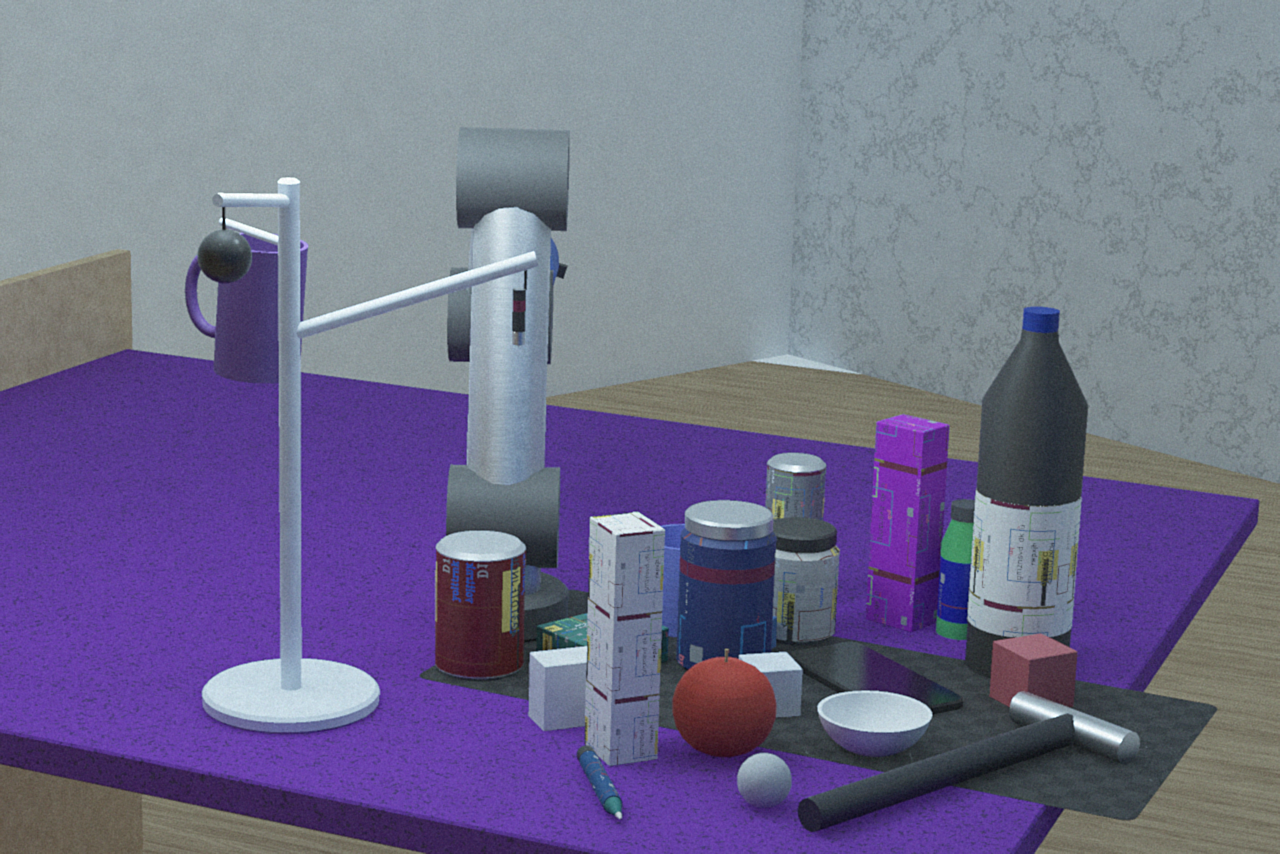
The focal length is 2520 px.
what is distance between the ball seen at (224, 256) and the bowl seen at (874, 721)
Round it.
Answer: Best guess: 0.6 metres.
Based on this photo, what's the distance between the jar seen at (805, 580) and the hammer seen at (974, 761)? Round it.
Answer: ~0.3 metres
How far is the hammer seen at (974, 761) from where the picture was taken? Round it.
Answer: Roughly 1.9 metres from the viewpoint.
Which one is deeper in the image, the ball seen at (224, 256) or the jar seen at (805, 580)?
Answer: the jar
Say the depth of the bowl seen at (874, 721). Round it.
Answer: It's about 2.0 metres away.
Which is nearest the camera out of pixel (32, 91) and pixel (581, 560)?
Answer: Pretty sure it's pixel (581, 560).
